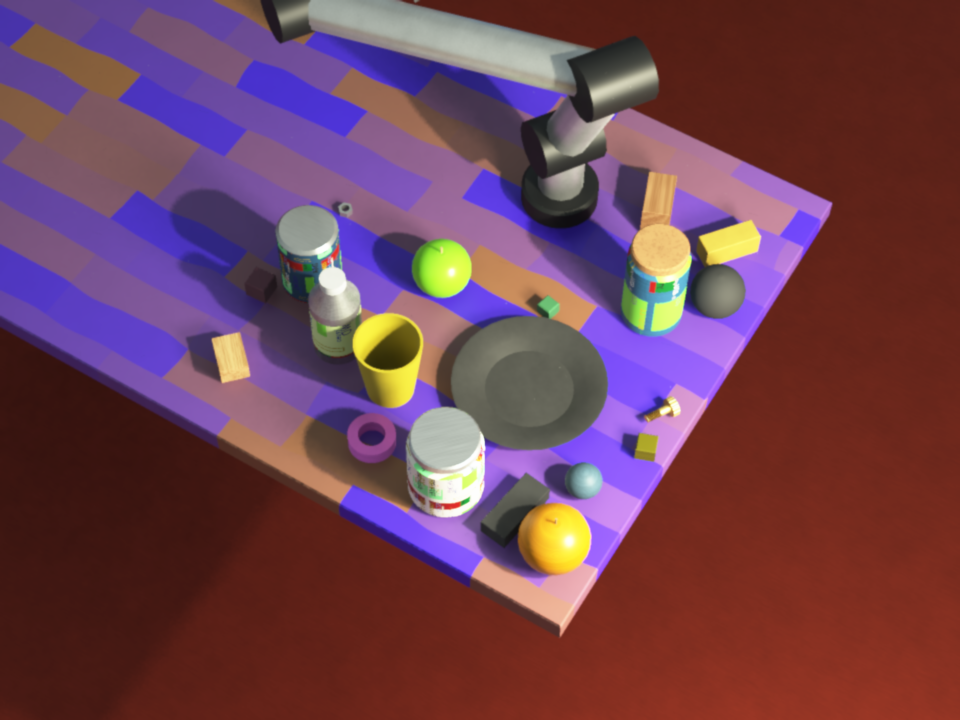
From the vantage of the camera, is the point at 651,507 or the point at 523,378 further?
the point at 651,507

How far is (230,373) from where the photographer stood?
236.5 centimetres

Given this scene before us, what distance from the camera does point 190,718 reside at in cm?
314.7

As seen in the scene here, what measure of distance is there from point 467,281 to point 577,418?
0.733 feet

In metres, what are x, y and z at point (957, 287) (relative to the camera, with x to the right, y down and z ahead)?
(0.858, -0.130, 3.594)

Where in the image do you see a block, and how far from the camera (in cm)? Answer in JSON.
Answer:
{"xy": [260, 285], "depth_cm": 241.8}

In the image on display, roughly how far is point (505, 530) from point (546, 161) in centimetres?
45.1

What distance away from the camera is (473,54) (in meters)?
2.224

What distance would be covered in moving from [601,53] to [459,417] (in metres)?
0.429

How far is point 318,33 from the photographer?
105.00 inches

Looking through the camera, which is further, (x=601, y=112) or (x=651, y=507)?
(x=651, y=507)

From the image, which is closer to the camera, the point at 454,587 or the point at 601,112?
the point at 601,112

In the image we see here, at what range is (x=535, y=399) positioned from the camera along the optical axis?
7.755 feet

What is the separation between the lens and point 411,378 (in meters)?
2.313

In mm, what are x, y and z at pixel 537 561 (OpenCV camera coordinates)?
(63, 222, 2202)

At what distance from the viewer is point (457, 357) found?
237.6 cm

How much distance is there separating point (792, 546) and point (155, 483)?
1.071 meters

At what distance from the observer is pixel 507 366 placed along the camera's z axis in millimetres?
2388

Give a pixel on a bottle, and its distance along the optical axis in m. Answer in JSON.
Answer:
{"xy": [334, 316], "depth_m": 2.308}
